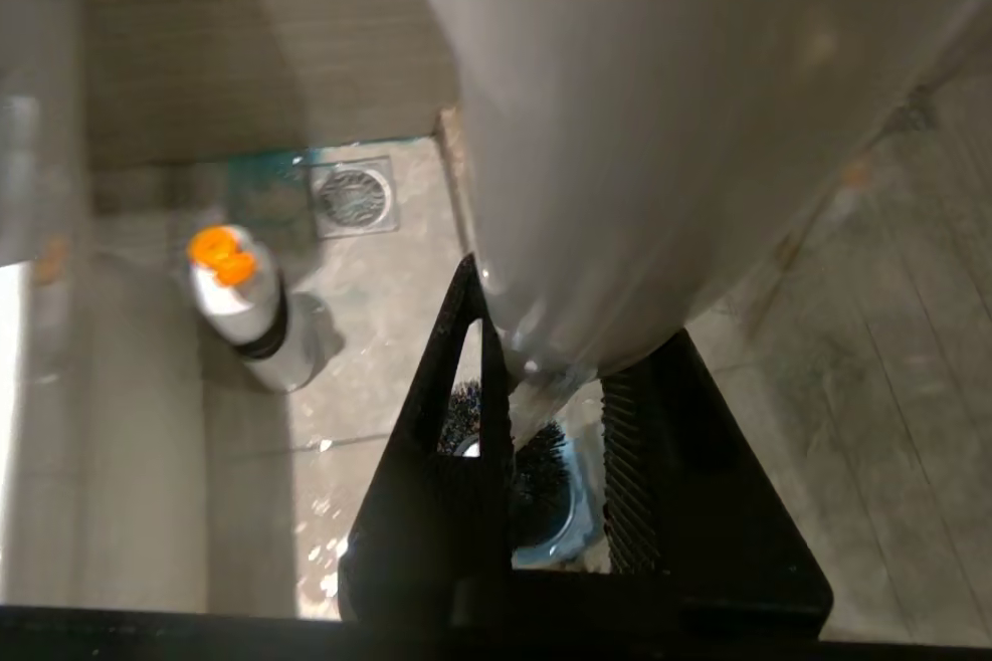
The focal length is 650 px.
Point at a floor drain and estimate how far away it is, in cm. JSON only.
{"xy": [353, 197], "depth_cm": 77.6}
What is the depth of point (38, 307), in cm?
29.3
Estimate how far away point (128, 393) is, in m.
0.506
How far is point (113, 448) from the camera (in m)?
0.465
